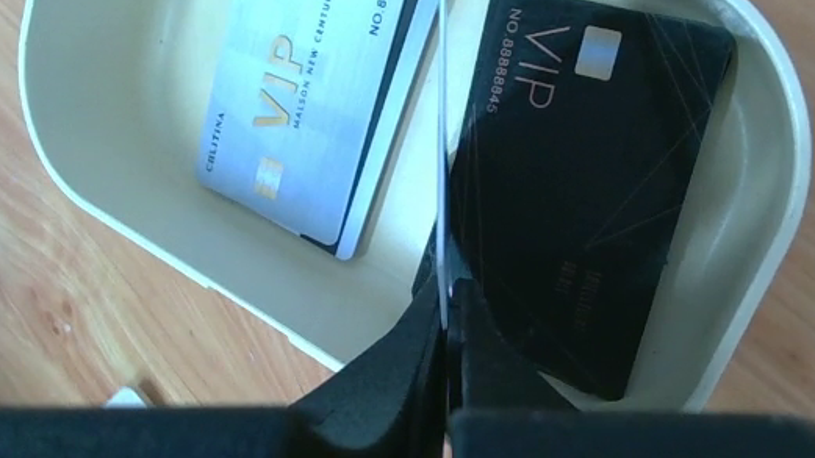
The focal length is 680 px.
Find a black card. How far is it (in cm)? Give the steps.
Location: (596, 74)
Endpoints: (459, 147), (678, 218)
Size in the image = √((678 − 459)² + (218 − 147)²) = 230 px
True size ≈ 5.4 cm
Depth = focal length × true size ÷ size in the image = 680 × 5.4 ÷ 230 = 16.0 cm
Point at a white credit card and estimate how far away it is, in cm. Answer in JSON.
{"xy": [310, 85], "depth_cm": 18.5}
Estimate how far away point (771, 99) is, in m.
0.14
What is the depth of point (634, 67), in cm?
15.0
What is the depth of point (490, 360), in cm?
9.5
